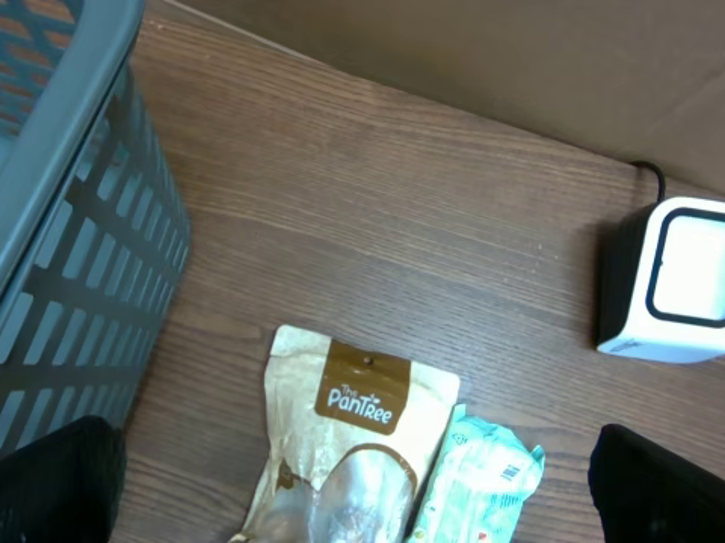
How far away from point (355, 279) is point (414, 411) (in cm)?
11.8

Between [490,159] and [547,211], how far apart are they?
71 millimetres

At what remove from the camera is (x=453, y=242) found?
436 millimetres

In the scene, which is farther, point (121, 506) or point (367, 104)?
point (367, 104)

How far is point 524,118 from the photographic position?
457 mm

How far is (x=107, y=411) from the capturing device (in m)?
0.313

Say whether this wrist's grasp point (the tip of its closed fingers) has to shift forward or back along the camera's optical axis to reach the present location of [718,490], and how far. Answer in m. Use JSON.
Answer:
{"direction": "back", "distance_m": 0.027}

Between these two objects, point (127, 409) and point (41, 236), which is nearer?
point (41, 236)

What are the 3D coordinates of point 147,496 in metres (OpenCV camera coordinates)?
(-0.166, 0.174, 0.372)

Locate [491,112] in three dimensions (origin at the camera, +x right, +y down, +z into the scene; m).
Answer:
(0.121, -0.149, 0.461)

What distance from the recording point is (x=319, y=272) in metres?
0.421

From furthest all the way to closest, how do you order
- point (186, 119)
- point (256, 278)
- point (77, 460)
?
point (186, 119) > point (256, 278) > point (77, 460)

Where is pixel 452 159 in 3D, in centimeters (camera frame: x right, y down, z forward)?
(8.3, -10.4, 45.4)

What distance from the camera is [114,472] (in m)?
0.097

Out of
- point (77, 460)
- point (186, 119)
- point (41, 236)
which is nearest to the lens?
point (77, 460)

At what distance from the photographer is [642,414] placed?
415 mm

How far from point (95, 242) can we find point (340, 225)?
233 mm

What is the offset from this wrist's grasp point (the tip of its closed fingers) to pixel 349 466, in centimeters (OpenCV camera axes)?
(-0.7, 10.8, 25.9)

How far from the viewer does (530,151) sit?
1.513ft

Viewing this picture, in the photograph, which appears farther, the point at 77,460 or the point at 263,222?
the point at 263,222

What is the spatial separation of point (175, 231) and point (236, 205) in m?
0.093

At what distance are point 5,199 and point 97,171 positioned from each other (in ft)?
0.192

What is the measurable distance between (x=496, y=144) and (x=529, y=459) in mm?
276

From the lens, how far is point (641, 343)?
0.379 m

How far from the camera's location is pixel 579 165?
46.2 centimetres

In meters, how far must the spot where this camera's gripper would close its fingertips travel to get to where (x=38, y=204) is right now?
0.123

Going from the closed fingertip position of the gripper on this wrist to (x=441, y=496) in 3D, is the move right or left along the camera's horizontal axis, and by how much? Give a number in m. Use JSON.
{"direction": "right", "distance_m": 0.062}
